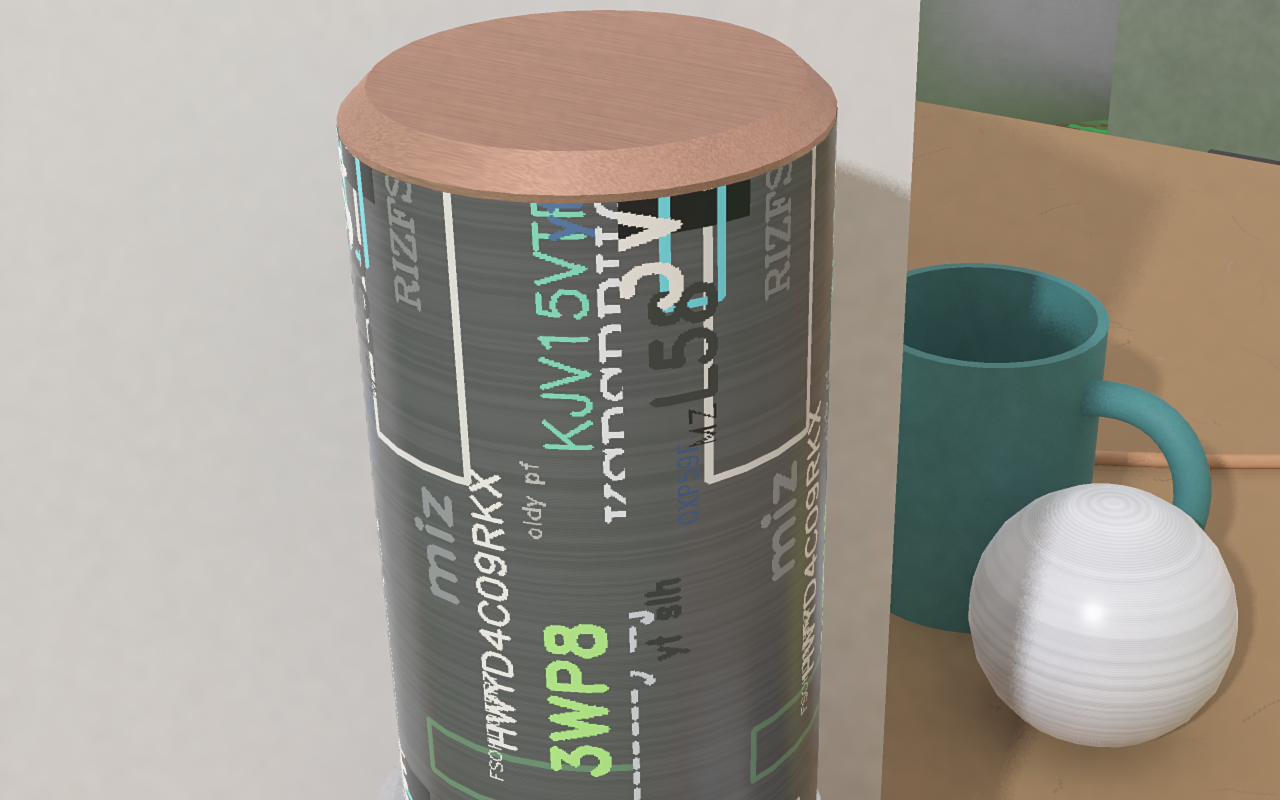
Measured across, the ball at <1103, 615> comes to 65mm.
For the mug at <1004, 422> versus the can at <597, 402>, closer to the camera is the can.
